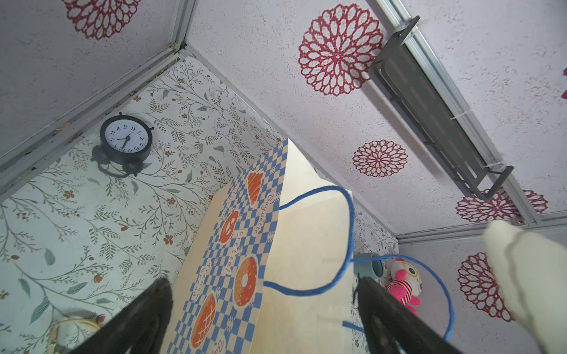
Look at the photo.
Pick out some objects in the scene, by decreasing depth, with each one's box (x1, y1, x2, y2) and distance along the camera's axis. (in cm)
white plush object: [390, 258, 422, 296], 72.2 cm
pink plush toy: [387, 258, 422, 315], 70.2 cm
black alarm clock: [91, 113, 154, 178], 39.3 cm

